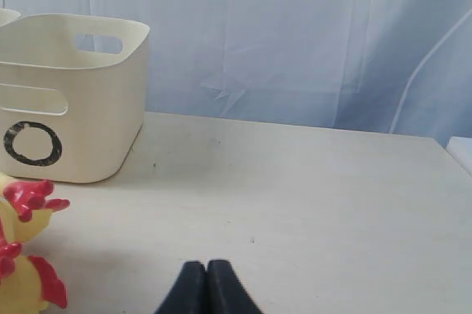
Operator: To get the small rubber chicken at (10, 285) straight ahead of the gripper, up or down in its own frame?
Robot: down
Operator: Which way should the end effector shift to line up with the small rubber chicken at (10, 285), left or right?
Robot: left
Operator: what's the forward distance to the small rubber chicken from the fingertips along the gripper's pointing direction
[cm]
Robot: 15.0
